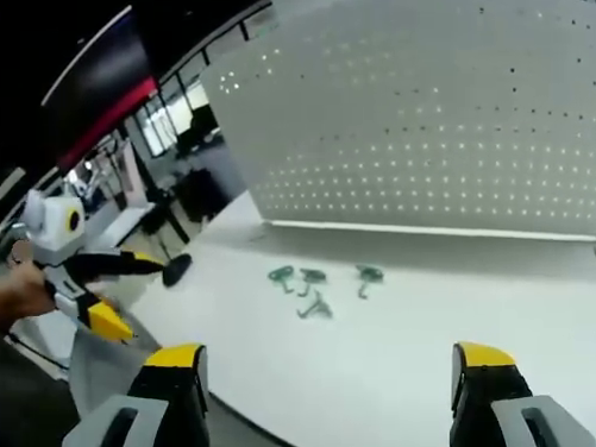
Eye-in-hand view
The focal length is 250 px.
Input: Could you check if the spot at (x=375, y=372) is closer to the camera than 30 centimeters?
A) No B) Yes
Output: B
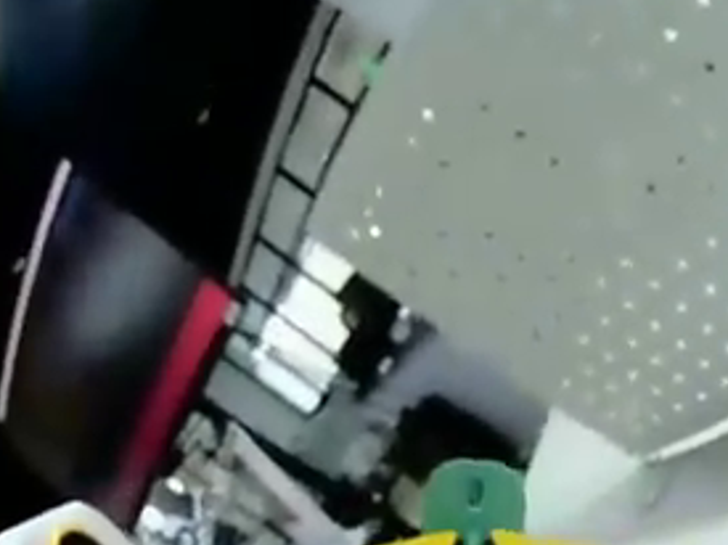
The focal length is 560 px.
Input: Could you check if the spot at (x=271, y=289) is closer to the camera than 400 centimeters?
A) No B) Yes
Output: A
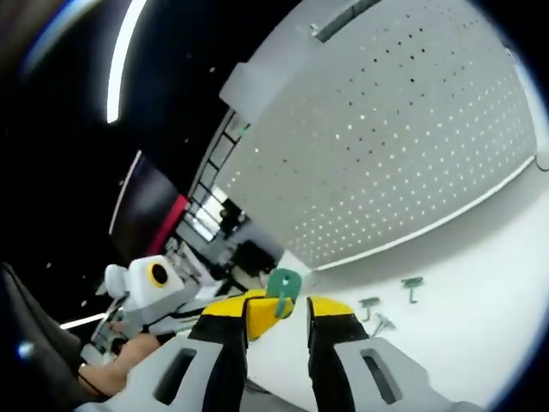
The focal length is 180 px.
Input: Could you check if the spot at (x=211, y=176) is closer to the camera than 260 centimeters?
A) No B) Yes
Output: A
